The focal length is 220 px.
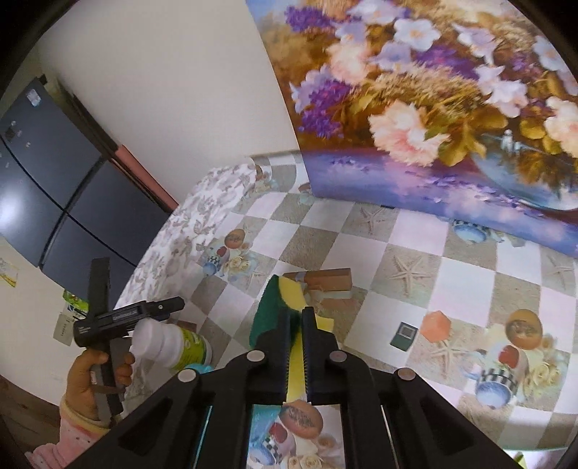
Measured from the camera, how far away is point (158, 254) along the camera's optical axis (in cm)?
51.6

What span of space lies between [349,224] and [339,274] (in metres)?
0.073

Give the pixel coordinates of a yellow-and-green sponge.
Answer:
(280,301)

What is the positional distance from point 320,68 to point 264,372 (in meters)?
0.280

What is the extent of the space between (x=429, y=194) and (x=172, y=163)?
3.366 ft

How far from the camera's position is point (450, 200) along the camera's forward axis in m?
0.198

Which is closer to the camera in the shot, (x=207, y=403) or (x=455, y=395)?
(x=207, y=403)

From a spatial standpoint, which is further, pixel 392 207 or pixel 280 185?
pixel 280 185

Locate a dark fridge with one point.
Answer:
(44,201)

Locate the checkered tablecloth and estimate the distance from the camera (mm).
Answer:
(415,231), 230 mm

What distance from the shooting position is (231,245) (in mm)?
375

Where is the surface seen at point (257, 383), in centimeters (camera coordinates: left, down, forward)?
(1.2, 4.5, 6.7)

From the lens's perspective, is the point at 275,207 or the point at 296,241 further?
the point at 275,207

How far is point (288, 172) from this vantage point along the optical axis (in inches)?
15.71

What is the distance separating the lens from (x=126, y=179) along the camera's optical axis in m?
1.067

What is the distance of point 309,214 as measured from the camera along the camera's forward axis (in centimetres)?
32.6

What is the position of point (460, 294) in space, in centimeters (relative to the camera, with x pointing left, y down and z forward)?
(-16.4, 4.0, 16.9)

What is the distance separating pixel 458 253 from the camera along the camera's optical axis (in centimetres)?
19.0

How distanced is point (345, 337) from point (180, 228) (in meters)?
0.493

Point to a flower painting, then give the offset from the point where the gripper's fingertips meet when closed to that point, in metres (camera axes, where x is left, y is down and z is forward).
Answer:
(433, 108), offset (-0.134, -0.177, 0.018)

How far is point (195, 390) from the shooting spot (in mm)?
56
